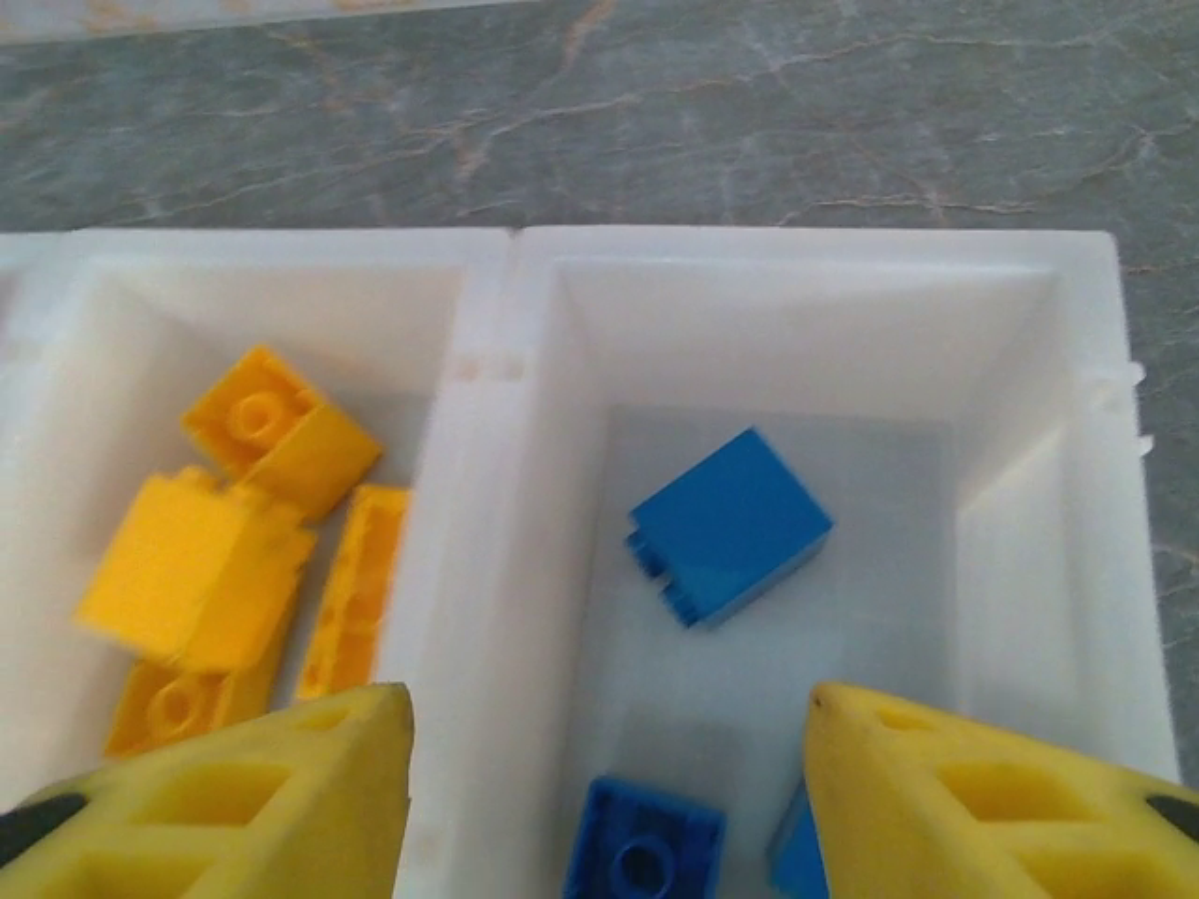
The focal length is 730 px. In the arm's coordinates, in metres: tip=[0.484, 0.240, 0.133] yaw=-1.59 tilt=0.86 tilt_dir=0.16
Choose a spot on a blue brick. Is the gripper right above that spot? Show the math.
Blue brick: at (797, 862)
Where the gripper would land: (692, 732)
Gap right in the picture ≈ 0.023 m
Gap up in the picture ≈ -0.026 m
Picture right, in the arm's axes = (cos(yaw), sin(yaw)) = (cos(-1.59), sin(-1.59)) = (-0.019, -1.000)
Picture up, in the arm's axes = (-sin(yaw), cos(yaw)) = (1.000, -0.019)
Move = gap right * picture right + gap up * picture up = 0.023 * (-0.019, -1.000) + (-0.026) * (1.000, -0.019) = (-0.026, -0.023) m
New position = tip + move = (0.484, 0.240) + (-0.026, -0.023) = (0.458, 0.217) m
Length of the move = sqrt((-0.026)^2 + (-0.023)^2) = 0.035 m
Lined up (within 0.02 m)? 0.035 >= 0.02, so no
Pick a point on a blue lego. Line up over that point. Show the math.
Blue lego: at (735, 523)
Where the gripper would land: (692, 732)
Gap right in the picture ≈ 0.015 m
Gap up in the picture ≈ 0.046 m
Picture right, in the arm's axes = (cos(yaw), sin(yaw)) = (cos(-1.59), sin(-1.59)) = (-0.019, -1.000)
Picture up, in the arm's axes = (-sin(yaw), cos(yaw)) = (1.000, -0.019)
Move = gap right * picture right + gap up * picture up = 0.015 * (-0.019, -1.000) + 0.046 * (1.000, -0.019) = (0.046, -0.016) m
New position = tip + move = (0.484, 0.240) + (0.046, -0.016) = (0.530, 0.224) m
Length of the move = sqrt(0.046^2 + (-0.016)^2) = 0.049 m
Lined up to begin with (within 0.02 m)? 0.049 >= 0.02, so no
